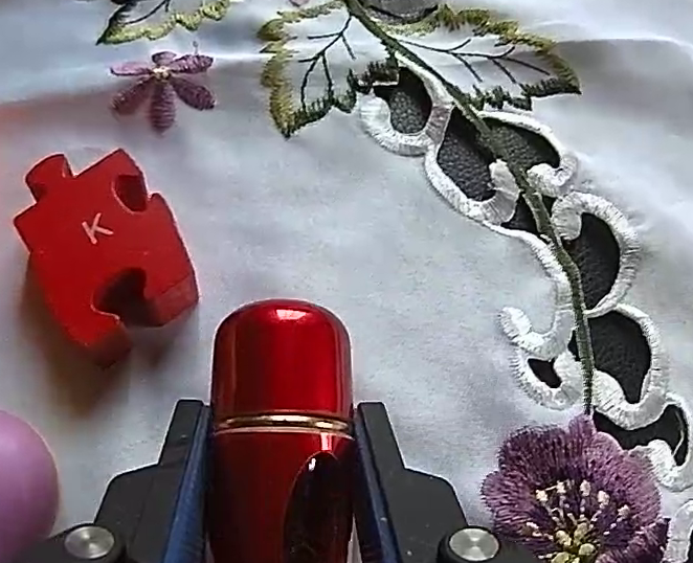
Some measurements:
**What is the distance between the camera and the spot at pixel (287, 398) (cm)?**
10.7 centimeters

**Measure how far the spot at pixel (395, 230) and the spot at pixel (79, 130) are from each other. Measure in cm.**
8.4 centimeters

**What's the spatial distance between the spot at pixel (287, 398) and the spot at pixel (91, 61) (cm)?**
11.5 centimeters

